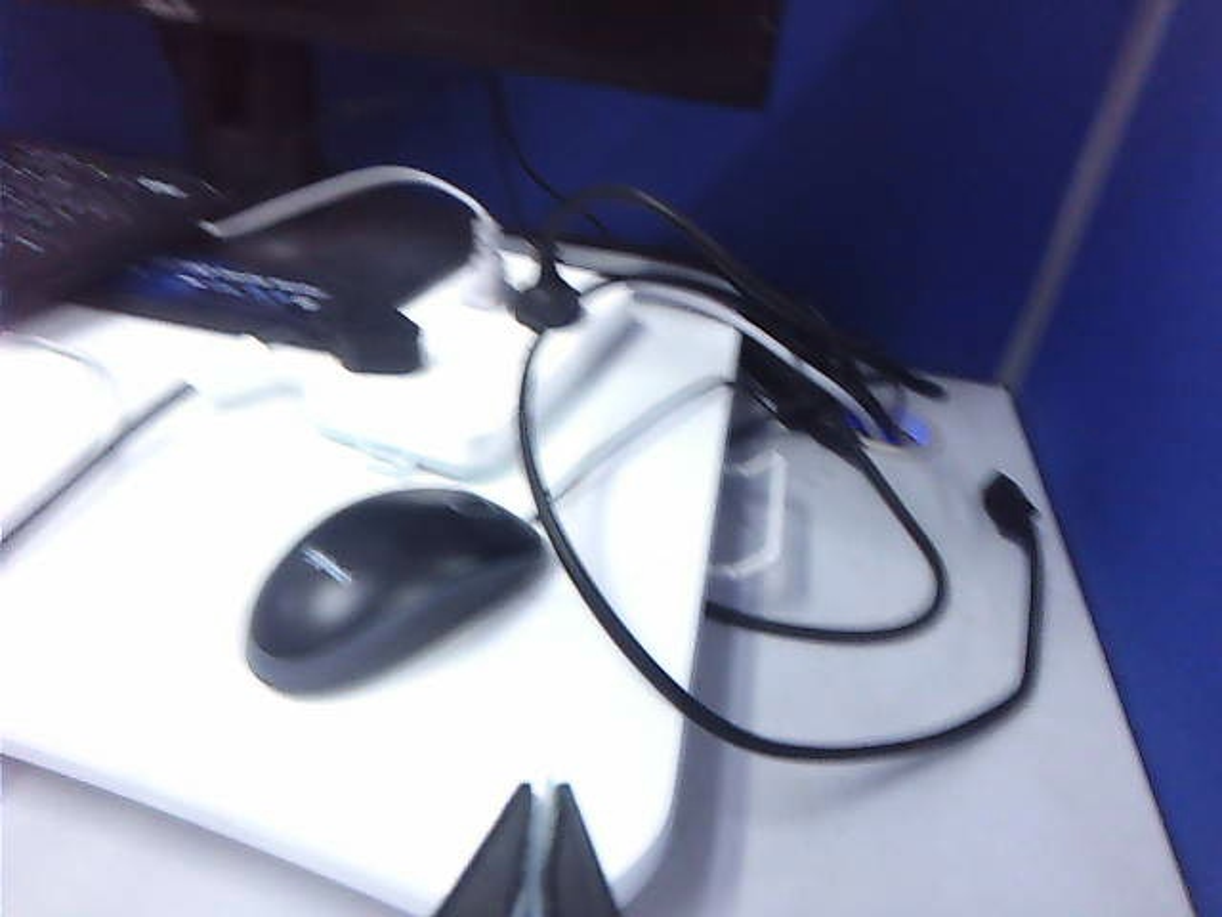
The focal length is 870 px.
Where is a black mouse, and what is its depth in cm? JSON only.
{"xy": [382, 583], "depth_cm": 28.3}
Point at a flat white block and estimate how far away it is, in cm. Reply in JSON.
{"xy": [487, 392], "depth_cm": 39.1}
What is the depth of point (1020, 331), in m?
0.62
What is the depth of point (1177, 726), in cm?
35.3
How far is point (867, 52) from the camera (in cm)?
53.5
